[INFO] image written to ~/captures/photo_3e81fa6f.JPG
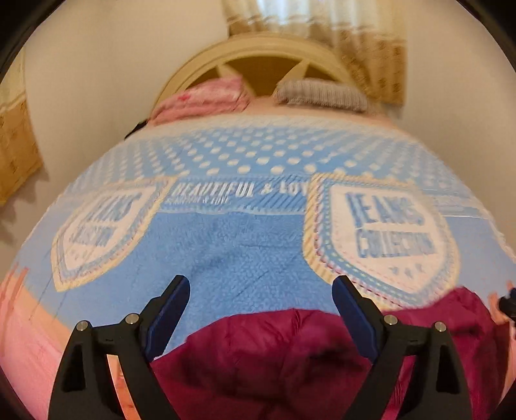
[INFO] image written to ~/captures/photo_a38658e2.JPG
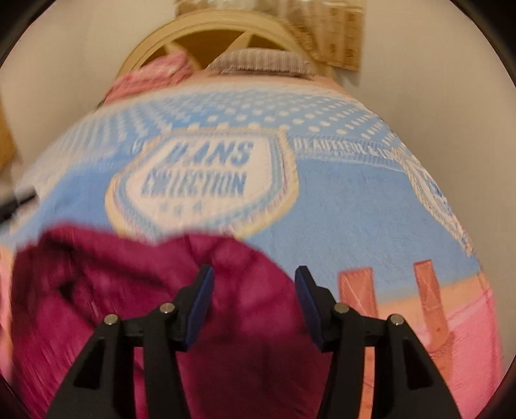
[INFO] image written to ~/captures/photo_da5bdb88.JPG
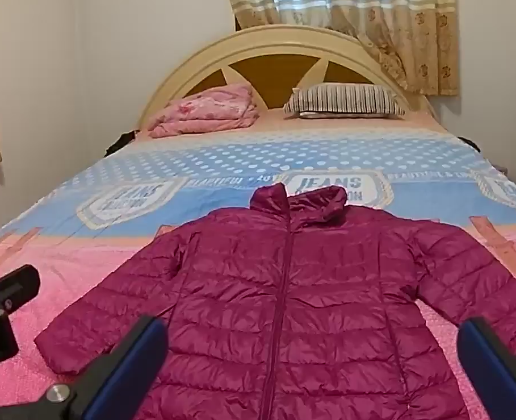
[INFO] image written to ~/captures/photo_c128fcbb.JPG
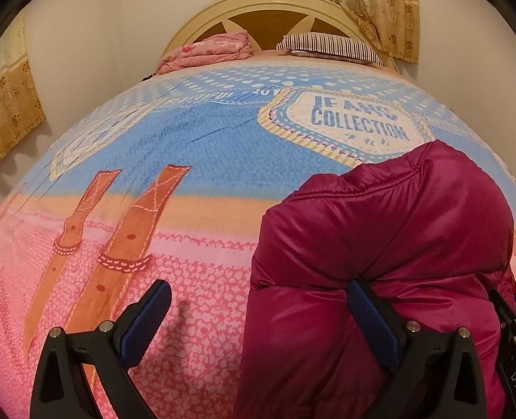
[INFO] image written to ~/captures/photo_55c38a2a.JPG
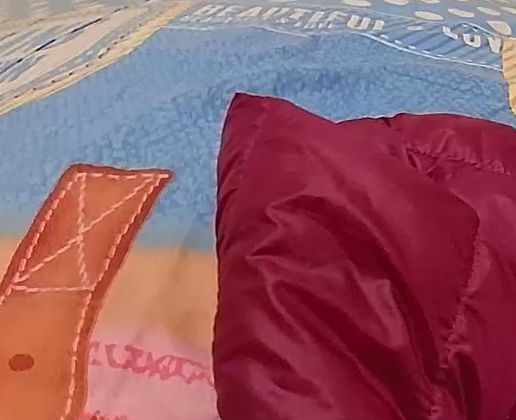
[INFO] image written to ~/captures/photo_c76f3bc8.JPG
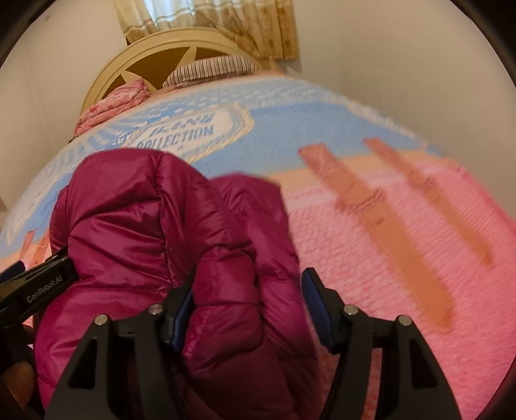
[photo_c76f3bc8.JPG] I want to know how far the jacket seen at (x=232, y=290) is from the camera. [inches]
3.5 in.

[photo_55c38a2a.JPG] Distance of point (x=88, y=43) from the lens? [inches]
About 15.0 in from the camera.

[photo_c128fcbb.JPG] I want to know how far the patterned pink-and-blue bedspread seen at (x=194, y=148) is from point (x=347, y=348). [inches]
roughly 10.4 in

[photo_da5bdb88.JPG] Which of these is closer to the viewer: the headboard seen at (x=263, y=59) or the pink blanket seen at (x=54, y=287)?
The pink blanket, by the look of it.

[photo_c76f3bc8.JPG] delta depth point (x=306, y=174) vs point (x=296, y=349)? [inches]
Point (x=306, y=174) is 5.4 in farther back.

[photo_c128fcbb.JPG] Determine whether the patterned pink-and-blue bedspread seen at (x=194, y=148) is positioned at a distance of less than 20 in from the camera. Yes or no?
yes

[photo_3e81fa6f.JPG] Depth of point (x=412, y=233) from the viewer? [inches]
The depth is 11.0 in.

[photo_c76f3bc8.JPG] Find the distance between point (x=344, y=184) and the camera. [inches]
8.0 in from the camera.

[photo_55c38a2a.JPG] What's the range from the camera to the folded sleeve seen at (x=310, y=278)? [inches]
It's about 3.5 in away.

